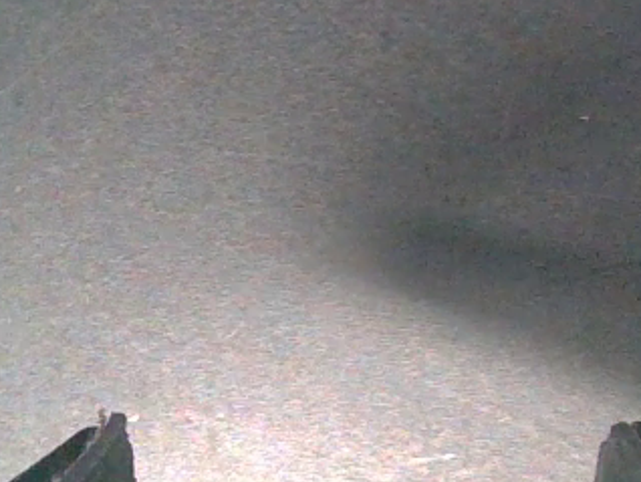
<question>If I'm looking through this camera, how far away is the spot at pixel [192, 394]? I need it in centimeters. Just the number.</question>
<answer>14.0</answer>
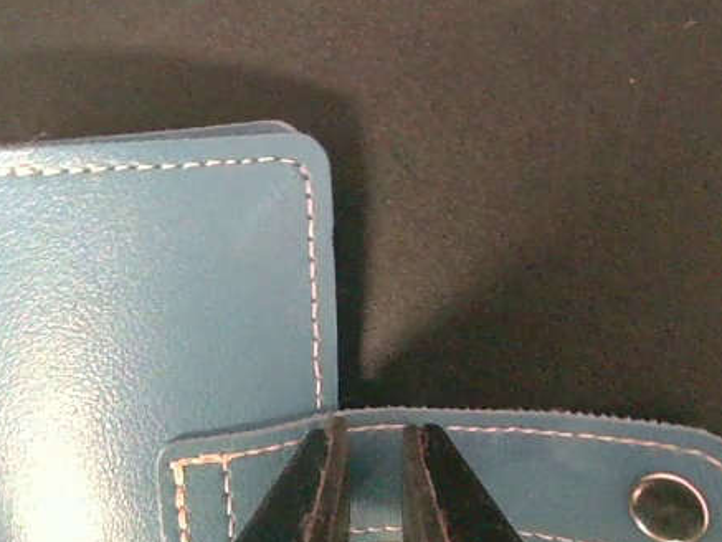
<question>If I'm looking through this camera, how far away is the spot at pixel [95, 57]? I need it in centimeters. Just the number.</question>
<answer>10.5</answer>
